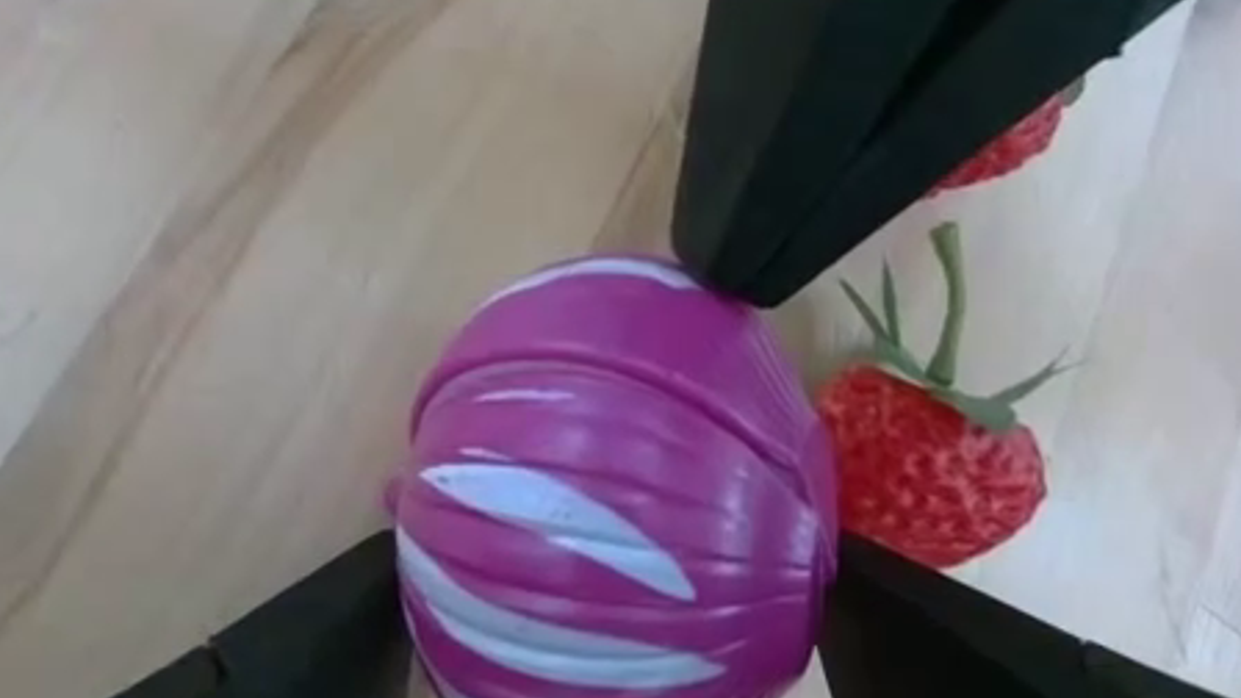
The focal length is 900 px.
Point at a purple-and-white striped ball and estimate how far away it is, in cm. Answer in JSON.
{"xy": [616, 486], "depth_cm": 7.5}
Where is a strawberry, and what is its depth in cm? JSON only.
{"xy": [934, 444], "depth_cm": 11.1}
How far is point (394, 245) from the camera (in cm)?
11.4
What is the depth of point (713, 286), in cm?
8.5
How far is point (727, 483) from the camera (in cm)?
7.7
